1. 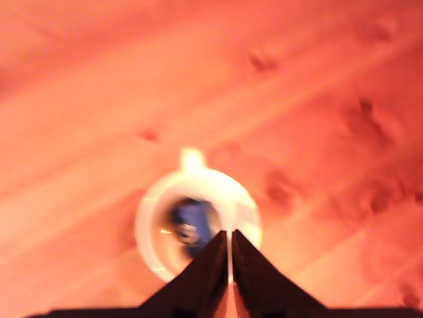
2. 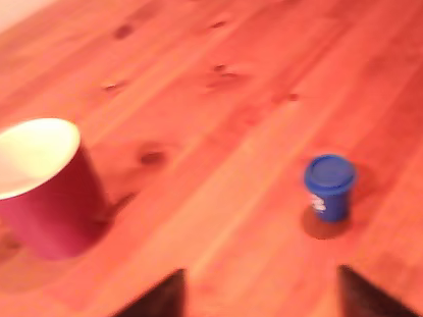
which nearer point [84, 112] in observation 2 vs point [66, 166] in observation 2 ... point [66, 166] in observation 2
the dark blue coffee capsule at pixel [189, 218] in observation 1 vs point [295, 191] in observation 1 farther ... point [295, 191] in observation 1
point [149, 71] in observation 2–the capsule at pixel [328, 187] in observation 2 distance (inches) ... 10
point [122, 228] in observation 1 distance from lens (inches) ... 12
